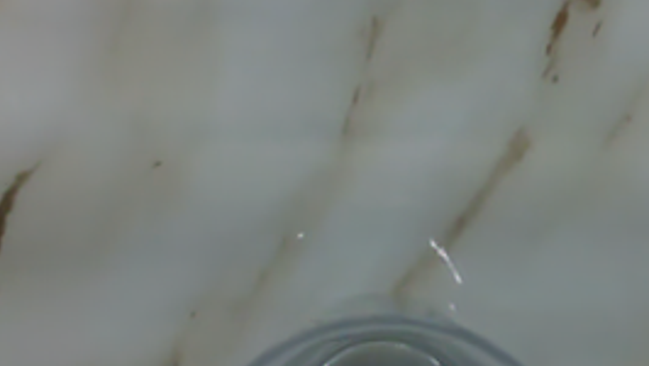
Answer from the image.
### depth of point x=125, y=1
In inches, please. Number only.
14.7

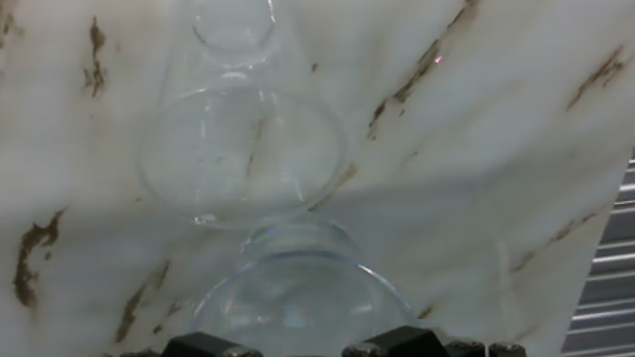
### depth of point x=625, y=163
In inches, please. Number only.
15.8

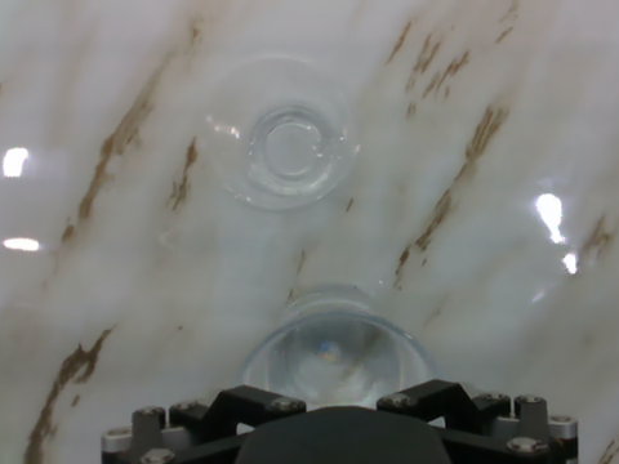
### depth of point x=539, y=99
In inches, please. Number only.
13.7

